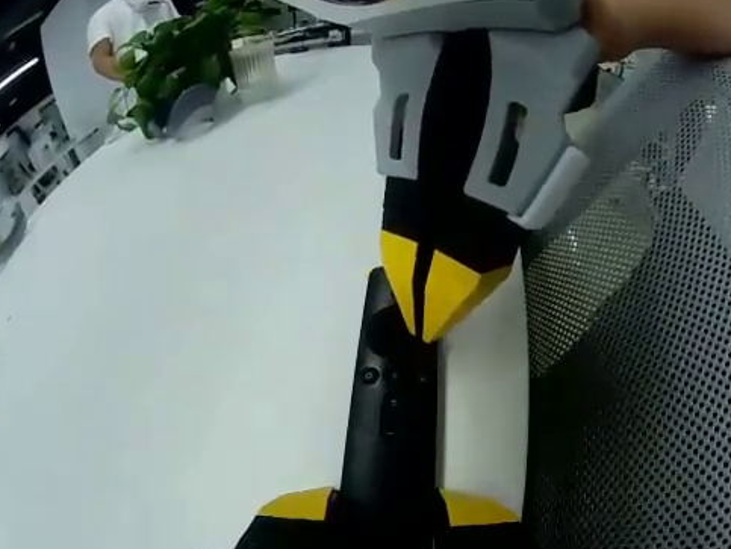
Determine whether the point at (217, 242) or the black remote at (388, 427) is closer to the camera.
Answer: black remote at (388, 427)
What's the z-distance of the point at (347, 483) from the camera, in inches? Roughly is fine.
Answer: 4
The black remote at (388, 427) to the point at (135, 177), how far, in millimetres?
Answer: 499
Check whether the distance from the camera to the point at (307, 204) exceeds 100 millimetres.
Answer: Yes.
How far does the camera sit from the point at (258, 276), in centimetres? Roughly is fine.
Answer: 21
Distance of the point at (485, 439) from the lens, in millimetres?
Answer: 124
